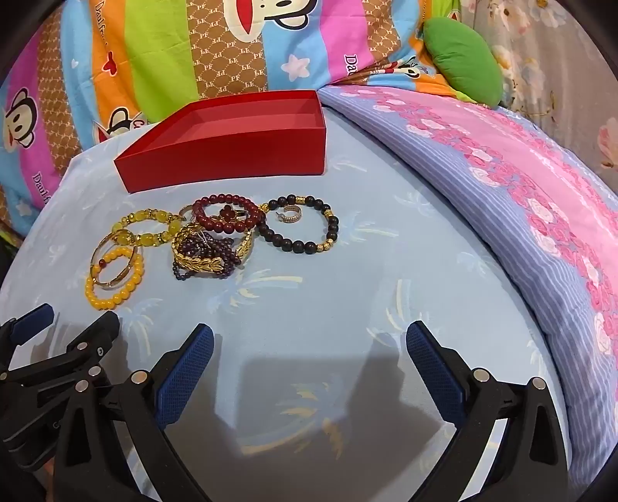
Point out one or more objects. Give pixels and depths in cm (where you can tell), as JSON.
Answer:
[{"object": "black bead bracelet", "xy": [305, 245]}, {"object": "green cushion", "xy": [464, 58]}, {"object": "dark red bead bracelet", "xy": [228, 201]}, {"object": "gold leaf cuff", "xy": [209, 267], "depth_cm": 14.0}, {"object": "yellow bead bracelet", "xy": [104, 297]}, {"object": "yellow crystal bracelet", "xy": [147, 238]}]

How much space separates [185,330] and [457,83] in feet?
2.757

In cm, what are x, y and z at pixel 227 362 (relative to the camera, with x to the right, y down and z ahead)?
(-4.3, 5.4, 11.2)

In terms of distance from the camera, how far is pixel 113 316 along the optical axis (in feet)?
0.374

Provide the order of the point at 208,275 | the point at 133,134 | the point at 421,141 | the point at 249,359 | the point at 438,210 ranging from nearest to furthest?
1. the point at 249,359
2. the point at 208,275
3. the point at 438,210
4. the point at 421,141
5. the point at 133,134

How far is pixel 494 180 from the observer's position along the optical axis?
0.179 metres

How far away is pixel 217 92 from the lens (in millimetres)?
358

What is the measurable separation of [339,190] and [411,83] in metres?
0.510

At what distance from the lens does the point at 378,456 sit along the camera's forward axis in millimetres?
79

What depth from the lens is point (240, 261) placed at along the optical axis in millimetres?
147

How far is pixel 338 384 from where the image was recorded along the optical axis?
0.105 metres

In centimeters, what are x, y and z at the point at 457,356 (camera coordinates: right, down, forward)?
(5.6, 3.7, 7.4)

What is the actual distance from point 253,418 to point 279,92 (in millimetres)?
445

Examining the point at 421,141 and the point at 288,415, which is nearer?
the point at 288,415

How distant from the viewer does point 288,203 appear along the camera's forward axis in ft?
0.641

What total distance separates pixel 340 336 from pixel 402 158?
0.725ft

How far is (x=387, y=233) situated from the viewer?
0.174 m

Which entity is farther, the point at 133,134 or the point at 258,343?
the point at 133,134
